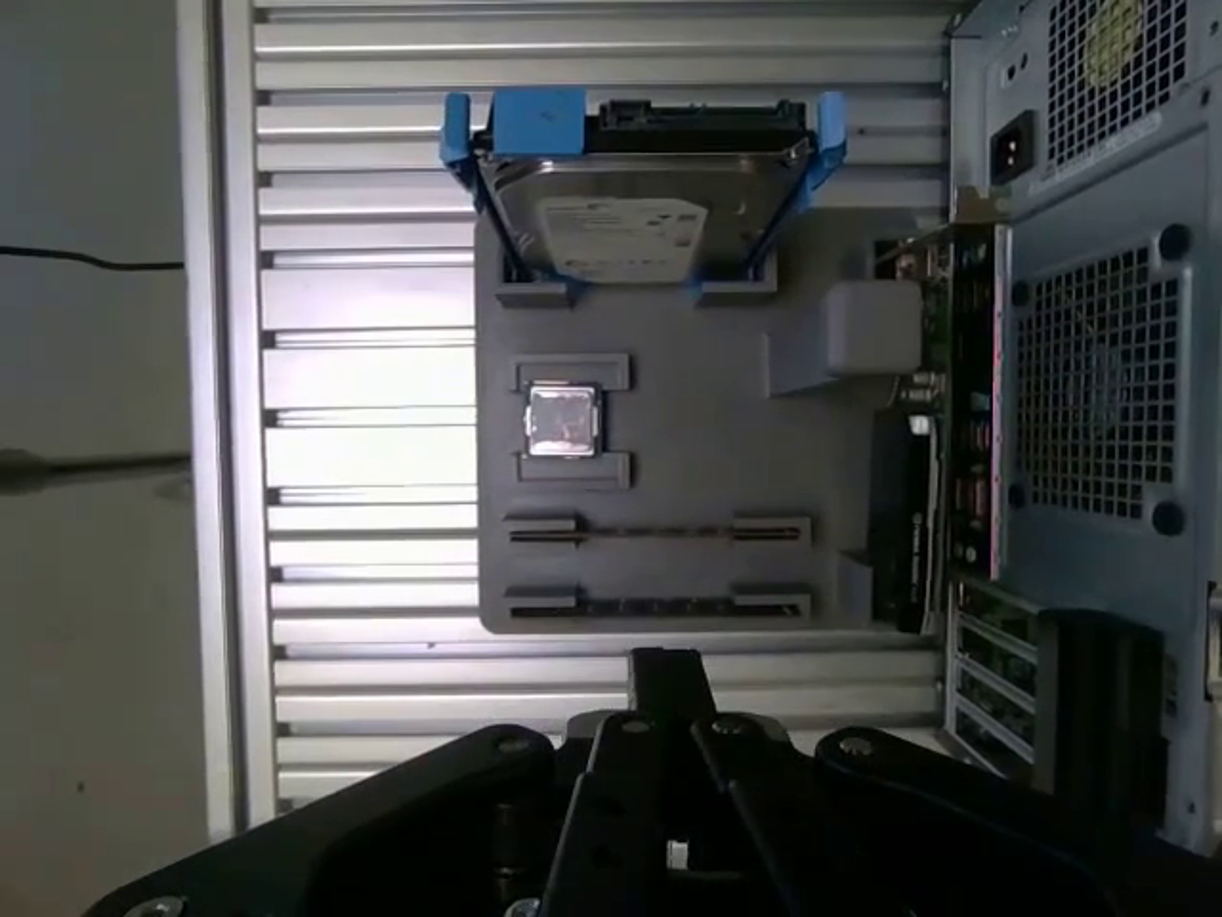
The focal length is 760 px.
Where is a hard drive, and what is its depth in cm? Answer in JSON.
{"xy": [642, 218], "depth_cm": 26.7}
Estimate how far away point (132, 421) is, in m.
1.184
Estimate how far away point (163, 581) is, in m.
1.208
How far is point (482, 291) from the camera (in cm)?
36.8
